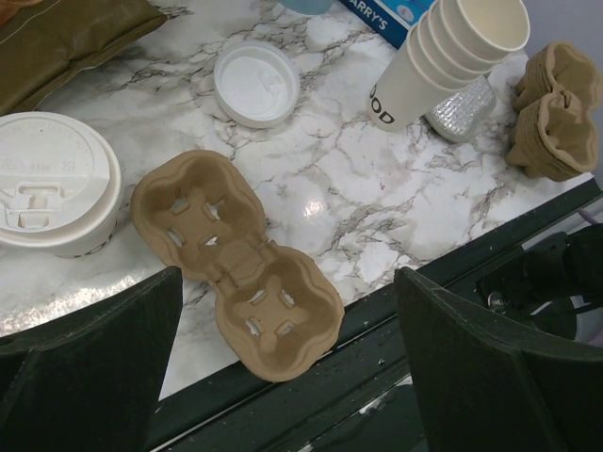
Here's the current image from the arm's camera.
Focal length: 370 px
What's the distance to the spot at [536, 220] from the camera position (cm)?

Approx. 54.3 centimetres

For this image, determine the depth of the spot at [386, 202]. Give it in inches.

Approx. 17.7 inches

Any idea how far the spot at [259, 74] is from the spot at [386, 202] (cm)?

Approx. 20.9 centimetres

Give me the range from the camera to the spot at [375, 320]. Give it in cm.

Approx. 40.7 centimetres

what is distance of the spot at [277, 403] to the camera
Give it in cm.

Approx. 34.6 centimetres

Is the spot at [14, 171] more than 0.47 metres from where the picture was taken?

No

